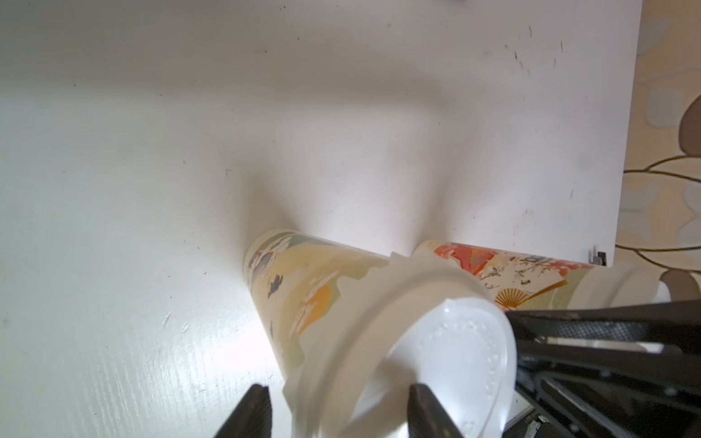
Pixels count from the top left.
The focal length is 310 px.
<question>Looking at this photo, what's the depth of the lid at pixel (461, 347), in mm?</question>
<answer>111mm</answer>
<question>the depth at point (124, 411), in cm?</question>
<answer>20.5cm</answer>
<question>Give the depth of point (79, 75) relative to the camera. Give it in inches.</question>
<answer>6.9in</answer>
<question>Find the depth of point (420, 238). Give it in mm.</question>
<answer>325mm</answer>
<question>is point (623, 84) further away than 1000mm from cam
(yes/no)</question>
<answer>no</answer>
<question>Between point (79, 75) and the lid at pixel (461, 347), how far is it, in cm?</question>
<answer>24.2cm</answer>
